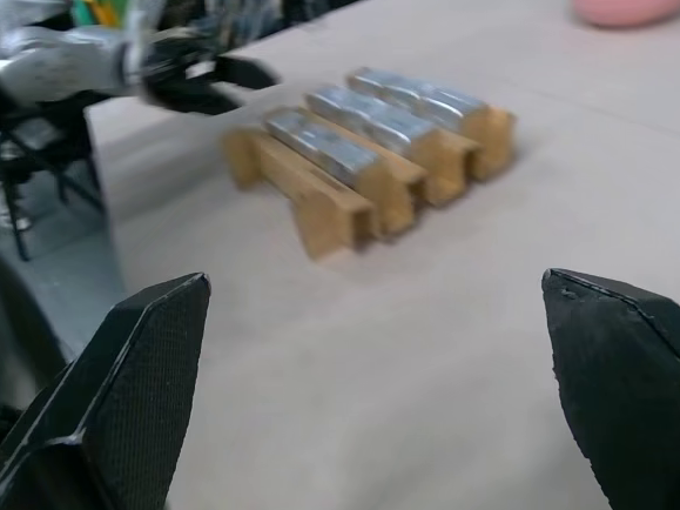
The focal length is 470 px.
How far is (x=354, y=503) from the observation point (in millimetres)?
184

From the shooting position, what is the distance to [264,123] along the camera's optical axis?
0.40 metres

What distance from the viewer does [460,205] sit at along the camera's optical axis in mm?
326

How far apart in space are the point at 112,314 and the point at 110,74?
41.9 cm

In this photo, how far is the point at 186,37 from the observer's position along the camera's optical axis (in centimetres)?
41.2

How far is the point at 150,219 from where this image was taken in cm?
41.6

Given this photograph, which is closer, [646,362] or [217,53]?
[646,362]

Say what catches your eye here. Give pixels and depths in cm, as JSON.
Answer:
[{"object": "tray", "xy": [336, 214], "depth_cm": 29.5}]

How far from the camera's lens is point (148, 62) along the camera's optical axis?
0.41 meters

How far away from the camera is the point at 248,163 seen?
1.312 feet

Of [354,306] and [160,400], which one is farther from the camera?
[354,306]

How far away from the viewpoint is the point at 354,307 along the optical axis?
0.908ft

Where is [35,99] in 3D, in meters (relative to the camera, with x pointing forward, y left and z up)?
(0.406, 0.272, 0.140)

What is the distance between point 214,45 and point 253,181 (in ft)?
0.46

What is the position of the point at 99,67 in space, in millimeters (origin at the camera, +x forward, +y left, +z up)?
(409, 216, 169)

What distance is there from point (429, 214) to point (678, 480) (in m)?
0.27

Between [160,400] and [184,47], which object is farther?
[184,47]

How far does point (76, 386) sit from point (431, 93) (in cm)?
33.8
